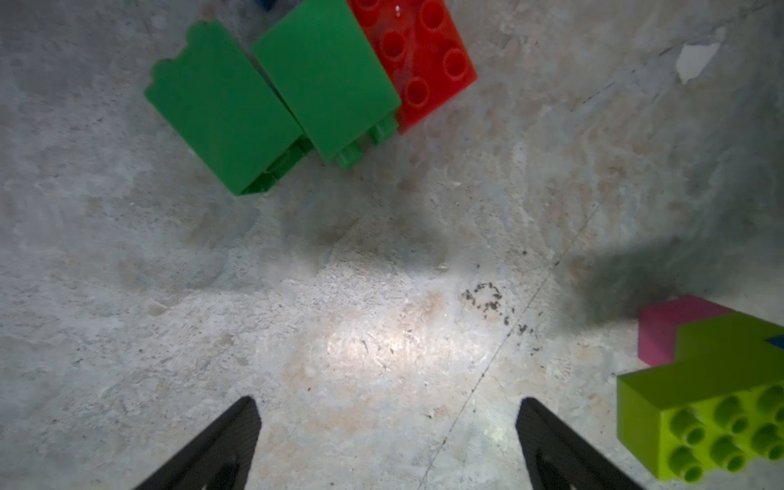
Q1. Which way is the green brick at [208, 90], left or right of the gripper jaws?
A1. left

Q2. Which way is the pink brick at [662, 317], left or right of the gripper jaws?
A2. right

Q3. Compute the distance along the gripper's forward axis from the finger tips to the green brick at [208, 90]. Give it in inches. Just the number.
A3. 1.4

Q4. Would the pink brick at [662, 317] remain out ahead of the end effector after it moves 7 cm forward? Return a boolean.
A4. false

